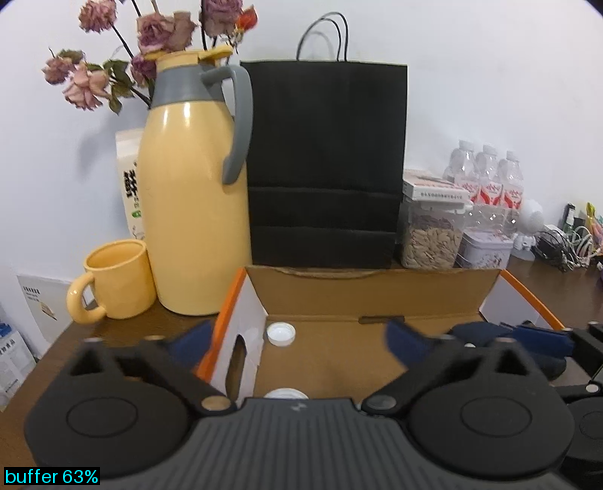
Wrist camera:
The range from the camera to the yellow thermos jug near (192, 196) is 27.4 cm.
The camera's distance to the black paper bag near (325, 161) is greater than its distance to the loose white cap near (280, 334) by 11.0 cm.
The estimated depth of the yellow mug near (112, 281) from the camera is 28.5 cm.
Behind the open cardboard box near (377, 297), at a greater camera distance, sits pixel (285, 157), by 8.8 cm.
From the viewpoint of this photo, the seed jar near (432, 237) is 41.5 cm away.
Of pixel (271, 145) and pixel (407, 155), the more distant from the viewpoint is pixel (407, 155).
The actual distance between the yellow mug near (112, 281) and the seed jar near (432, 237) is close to 46.0 cm.
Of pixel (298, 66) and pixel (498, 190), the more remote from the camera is pixel (498, 190).
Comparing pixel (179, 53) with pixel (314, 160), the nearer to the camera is pixel (179, 53).
